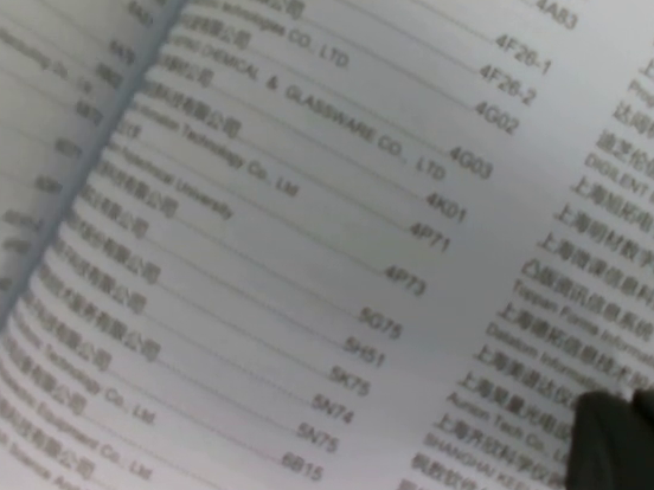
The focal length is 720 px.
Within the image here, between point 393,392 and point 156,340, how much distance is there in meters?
0.043

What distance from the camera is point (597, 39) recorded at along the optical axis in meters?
0.126

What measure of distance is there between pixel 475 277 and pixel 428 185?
18mm

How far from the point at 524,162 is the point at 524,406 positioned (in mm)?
42

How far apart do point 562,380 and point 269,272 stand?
54mm

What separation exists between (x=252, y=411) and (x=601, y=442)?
0.058 meters

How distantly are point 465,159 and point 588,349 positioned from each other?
3.9cm

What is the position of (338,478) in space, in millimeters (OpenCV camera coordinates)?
(2, 41, 126)

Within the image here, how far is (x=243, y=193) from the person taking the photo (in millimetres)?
130

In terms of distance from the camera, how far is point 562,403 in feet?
0.408

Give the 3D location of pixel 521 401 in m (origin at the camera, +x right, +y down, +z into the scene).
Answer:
(0.034, 0.027, 0.125)

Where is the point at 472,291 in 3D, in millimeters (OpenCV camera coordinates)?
(25, 8, 125)

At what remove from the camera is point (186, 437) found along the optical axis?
12.9 centimetres

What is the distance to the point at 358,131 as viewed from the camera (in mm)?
127

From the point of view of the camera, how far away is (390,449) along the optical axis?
0.410ft

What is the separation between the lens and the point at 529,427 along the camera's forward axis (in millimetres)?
124

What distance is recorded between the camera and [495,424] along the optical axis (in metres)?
0.125

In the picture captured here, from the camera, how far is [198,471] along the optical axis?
0.129 m
